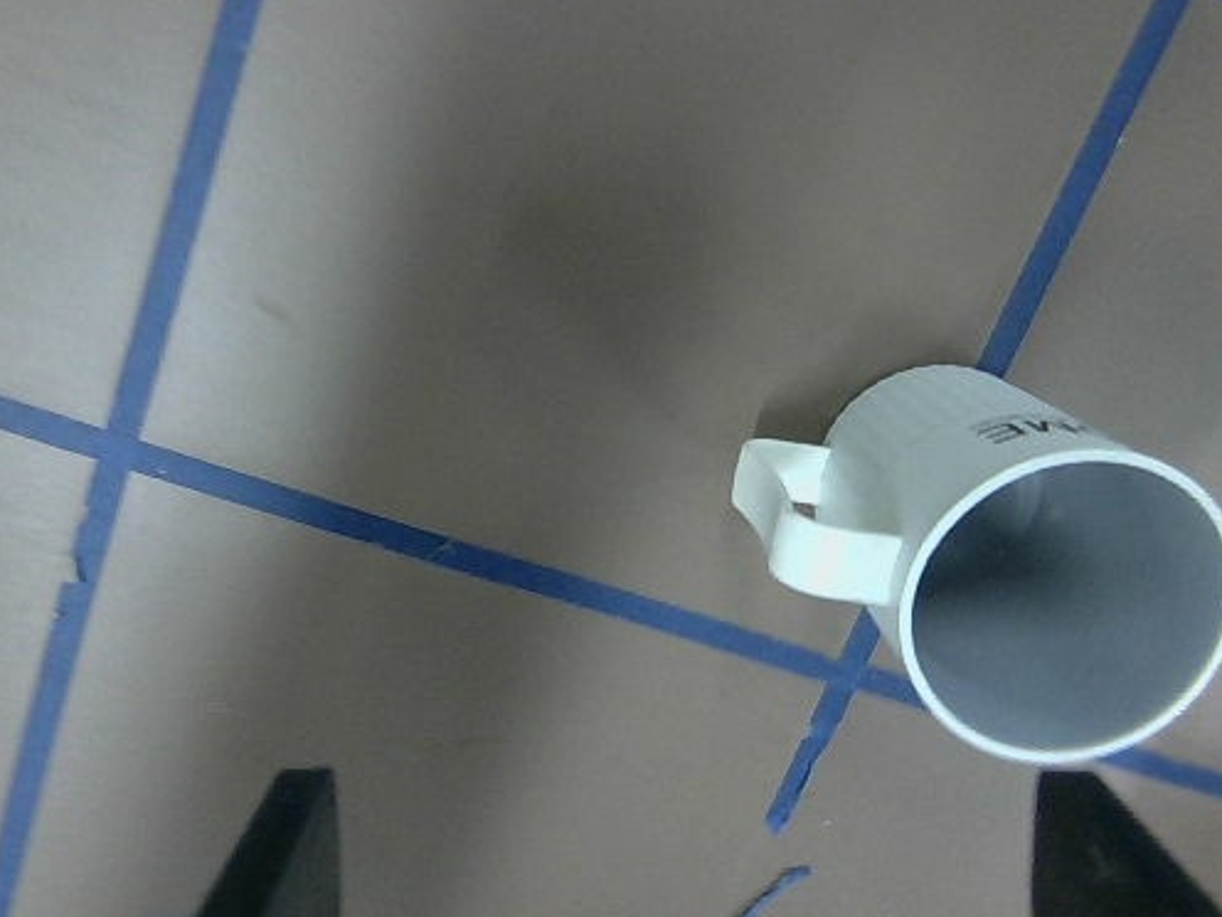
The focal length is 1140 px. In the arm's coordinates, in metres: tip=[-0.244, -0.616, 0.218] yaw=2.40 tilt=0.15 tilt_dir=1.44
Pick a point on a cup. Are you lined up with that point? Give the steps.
Cup: at (1050, 575)
Where the gripper would land: (565, 410)
Offset right in the picture ≈ 0.149 m
Offset up in the picture ≈ -0.048 m
Picture right, in the arm's axes = (cos(yaw), sin(yaw)) = (cos(2.40), sin(2.40)) = (-0.737, 0.675)
Picture up, in the arm's axes = (-sin(yaw), cos(yaw)) = (-0.675, -0.737)
Move = offset right × picture right + offset up × picture up = 0.149 × (-0.737, 0.675) + (-0.048) × (-0.675, -0.737) = (-0.077, 0.136) m
Goal = tip + move = (-0.244, -0.616) + (-0.077, 0.136) = (-0.321, -0.480) m
Length of the move = √((-0.077)² + 0.136²) = 0.156 m
Lined up (within 0.02 m)? 0.156 ≥ 0.02, so no
